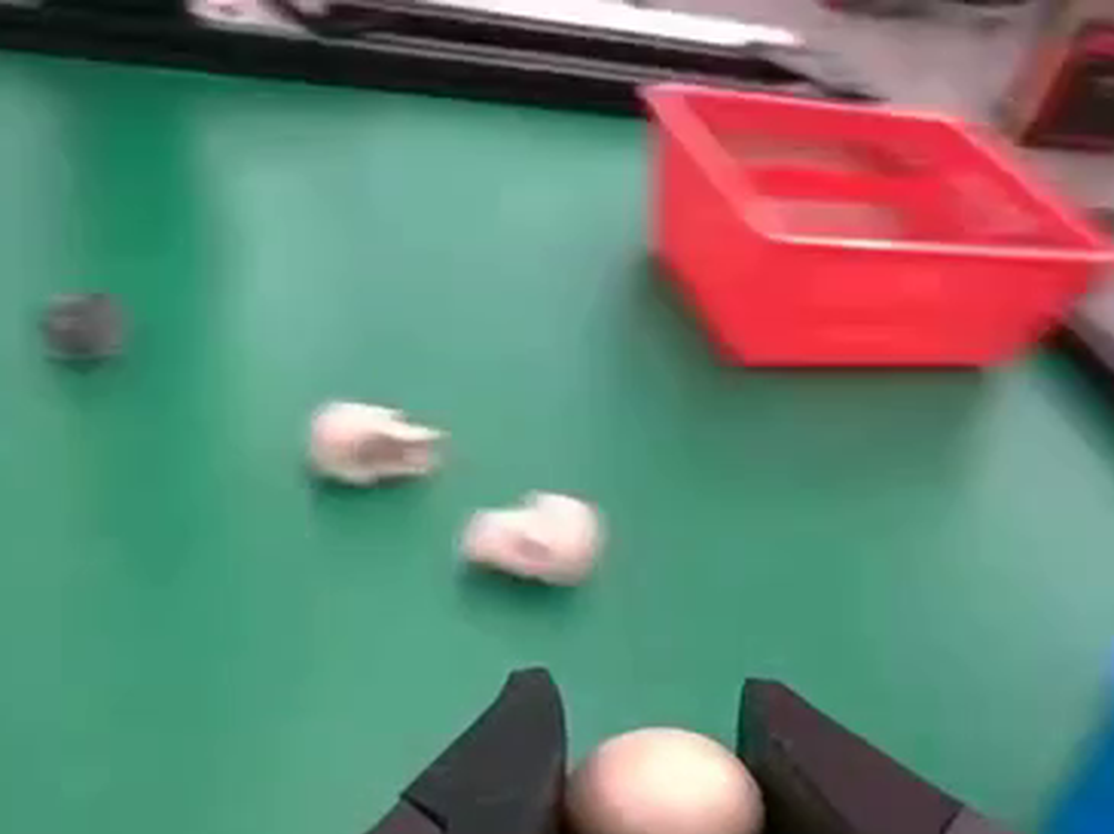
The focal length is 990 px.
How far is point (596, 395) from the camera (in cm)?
31.6
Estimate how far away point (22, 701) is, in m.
0.197
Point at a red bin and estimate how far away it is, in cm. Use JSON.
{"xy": [865, 242], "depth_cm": 31.8}
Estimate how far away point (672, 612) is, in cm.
25.3
